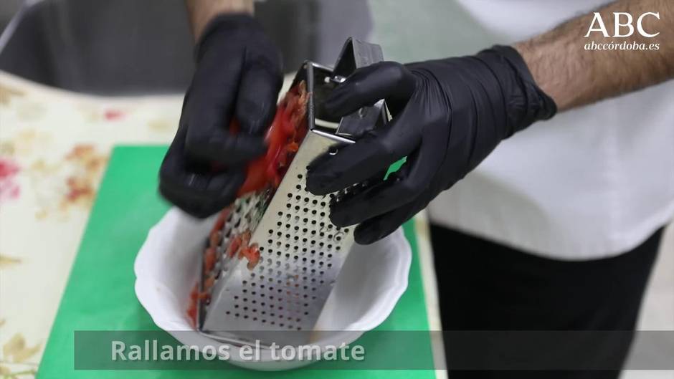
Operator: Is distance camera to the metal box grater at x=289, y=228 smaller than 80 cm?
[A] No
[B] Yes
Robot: [B] Yes
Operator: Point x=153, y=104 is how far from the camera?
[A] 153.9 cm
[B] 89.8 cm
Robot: [B] 89.8 cm
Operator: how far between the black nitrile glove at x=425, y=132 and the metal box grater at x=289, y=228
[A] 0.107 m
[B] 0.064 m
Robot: [A] 0.107 m
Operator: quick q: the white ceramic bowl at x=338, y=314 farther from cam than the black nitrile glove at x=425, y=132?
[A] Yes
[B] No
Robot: [A] Yes
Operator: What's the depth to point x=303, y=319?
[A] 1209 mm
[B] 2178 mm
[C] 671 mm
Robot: [C] 671 mm
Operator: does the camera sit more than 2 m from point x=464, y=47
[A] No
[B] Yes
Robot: [A] No
